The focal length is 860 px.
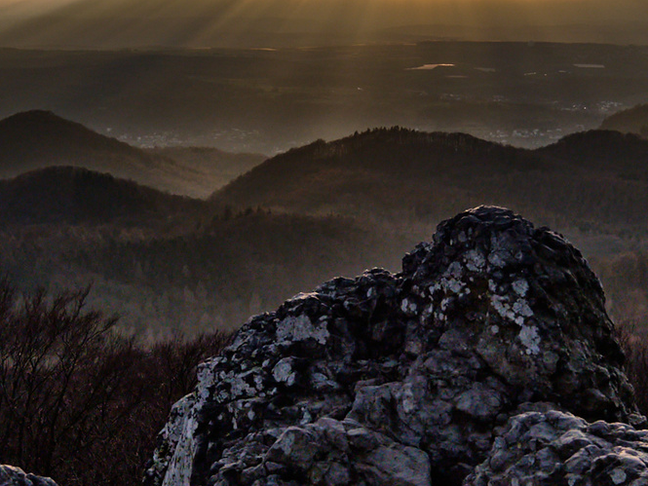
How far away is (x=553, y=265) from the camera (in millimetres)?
12710

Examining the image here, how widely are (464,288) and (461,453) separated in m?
2.49

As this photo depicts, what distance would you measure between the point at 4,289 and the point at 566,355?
32.2 meters

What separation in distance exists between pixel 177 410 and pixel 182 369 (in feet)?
80.7

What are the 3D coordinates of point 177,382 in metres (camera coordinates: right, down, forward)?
(-5.77, 5.71, 36.14)

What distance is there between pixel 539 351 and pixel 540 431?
2410mm

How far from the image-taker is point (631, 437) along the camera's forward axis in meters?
9.76

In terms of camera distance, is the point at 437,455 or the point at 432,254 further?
the point at 432,254

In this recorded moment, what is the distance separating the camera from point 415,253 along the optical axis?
14.2 meters

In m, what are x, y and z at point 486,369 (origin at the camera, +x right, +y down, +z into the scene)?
(2.31, 1.80, 11.92)

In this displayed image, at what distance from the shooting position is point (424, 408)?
11.6 meters

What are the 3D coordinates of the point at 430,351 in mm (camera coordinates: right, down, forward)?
(1565, 1584, 12360)

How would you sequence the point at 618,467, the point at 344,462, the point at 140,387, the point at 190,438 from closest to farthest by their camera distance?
the point at 618,467
the point at 344,462
the point at 190,438
the point at 140,387

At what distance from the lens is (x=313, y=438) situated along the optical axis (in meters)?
10.9

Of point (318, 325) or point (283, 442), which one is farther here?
point (318, 325)

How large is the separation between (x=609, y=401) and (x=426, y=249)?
3852 mm

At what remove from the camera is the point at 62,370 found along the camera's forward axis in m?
34.3

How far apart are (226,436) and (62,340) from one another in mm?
33820

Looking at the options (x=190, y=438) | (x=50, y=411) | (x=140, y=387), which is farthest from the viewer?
(x=140, y=387)

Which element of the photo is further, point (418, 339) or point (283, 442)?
point (418, 339)

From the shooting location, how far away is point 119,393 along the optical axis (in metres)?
37.5

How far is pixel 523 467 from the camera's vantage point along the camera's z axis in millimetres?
9094

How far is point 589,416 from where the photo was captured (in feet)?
38.0
